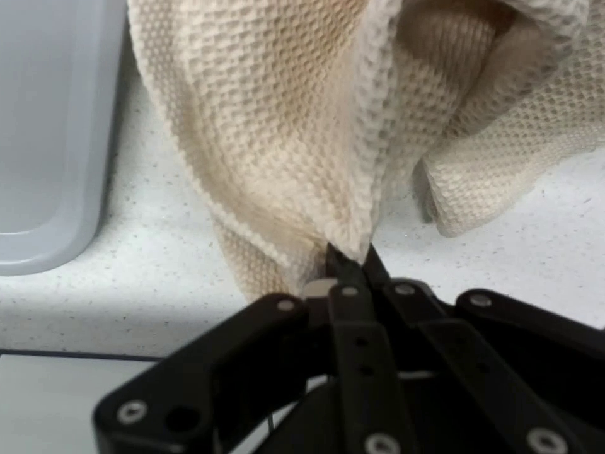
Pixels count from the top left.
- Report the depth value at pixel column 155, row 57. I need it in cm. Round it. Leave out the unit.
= 15
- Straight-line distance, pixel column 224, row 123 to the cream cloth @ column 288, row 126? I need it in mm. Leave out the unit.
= 23
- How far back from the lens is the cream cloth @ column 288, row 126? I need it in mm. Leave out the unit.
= 170
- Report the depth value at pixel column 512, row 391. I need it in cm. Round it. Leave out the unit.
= 8
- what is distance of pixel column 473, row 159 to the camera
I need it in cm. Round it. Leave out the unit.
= 21
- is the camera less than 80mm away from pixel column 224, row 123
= no
